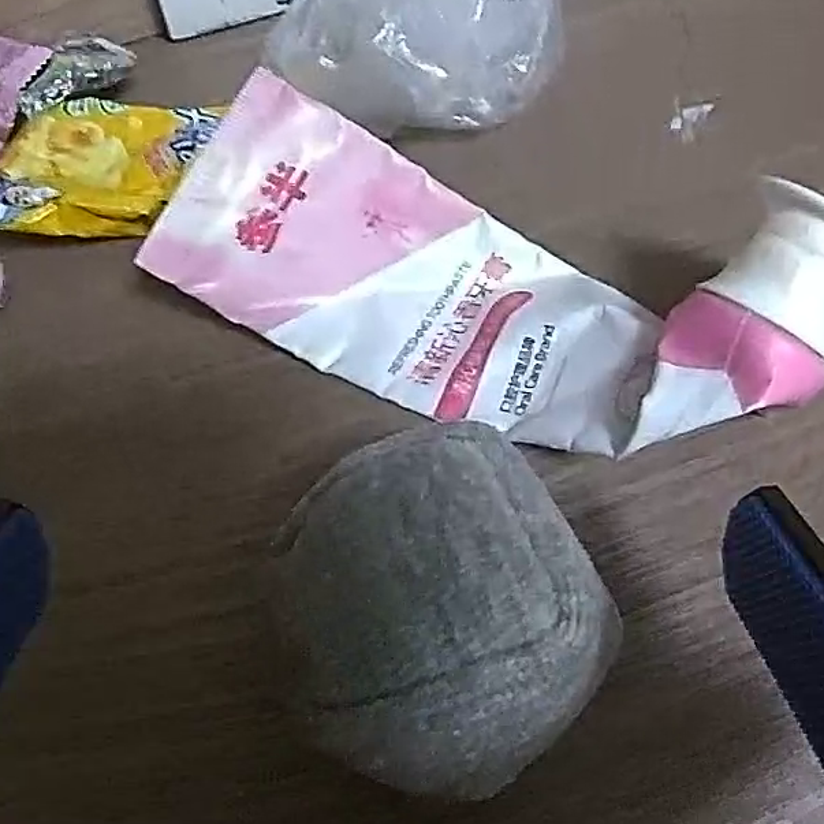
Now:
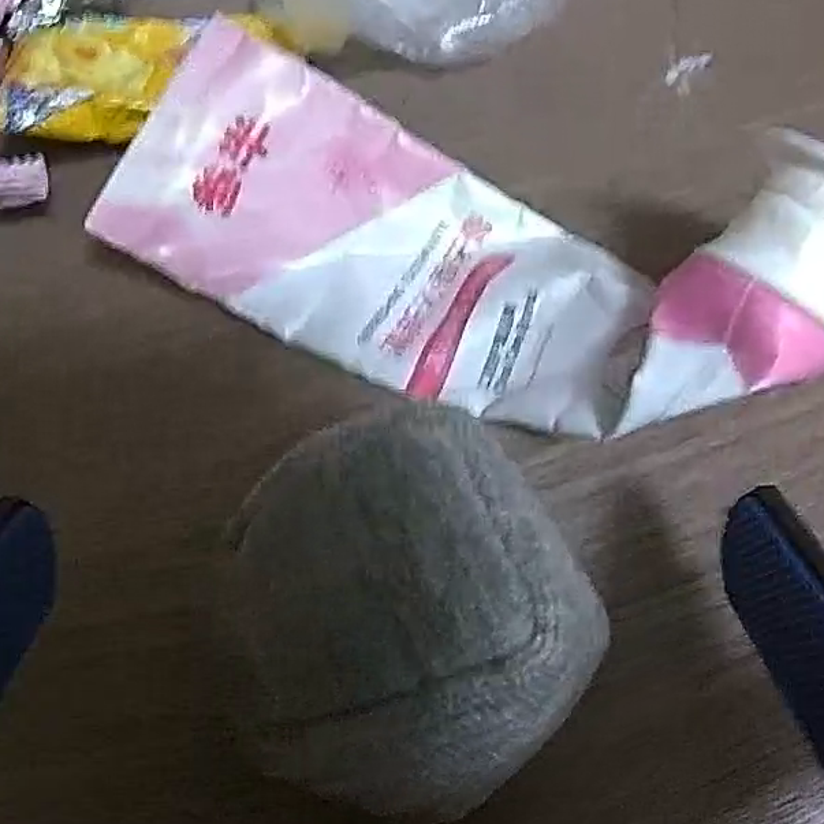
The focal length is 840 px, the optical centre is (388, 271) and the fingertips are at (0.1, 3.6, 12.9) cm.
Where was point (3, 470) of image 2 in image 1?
[57, 488]
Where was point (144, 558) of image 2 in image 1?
[200, 563]
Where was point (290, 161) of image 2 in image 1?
[326, 203]
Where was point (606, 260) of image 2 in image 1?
[616, 296]
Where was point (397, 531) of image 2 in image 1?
[436, 532]
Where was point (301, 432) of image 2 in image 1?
[344, 450]
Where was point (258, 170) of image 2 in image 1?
[297, 211]
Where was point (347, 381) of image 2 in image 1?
[382, 406]
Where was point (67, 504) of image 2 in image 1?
[124, 518]
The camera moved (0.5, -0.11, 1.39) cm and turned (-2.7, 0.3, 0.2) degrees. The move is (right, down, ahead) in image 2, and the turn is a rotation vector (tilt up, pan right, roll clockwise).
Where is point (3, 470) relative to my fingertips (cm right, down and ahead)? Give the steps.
Match in image 1: (57, 488)
Lens distortion: too large to triangulate
Depth ≈ 14.9 cm
Right of the camera ≈ -7.5 cm
Down from the camera ≈ 3.9 cm
From the fingertips = (right, down, depth) - fingertips = (-7.5, 3.9, 14.9) - (0.1, 3.6, 12.9) = (-7.6, 0.3, 2.0) cm
Would the fingertips close on that exact spot? no
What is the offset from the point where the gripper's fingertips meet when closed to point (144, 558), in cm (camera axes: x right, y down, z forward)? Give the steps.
Match in image 1: (200, 563)
Lens distortion: too large to triangulate
Depth ≈ 13.6 cm
Right of the camera ≈ -4.3 cm
Down from the camera ≈ 5.0 cm
From the fingertips = (right, down, depth) - fingertips = (-4.3, 5.0, 13.6) - (0.1, 3.6, 12.9) = (-4.4, 1.4, 0.7) cm
Would the fingertips close on that exact spot? maybe
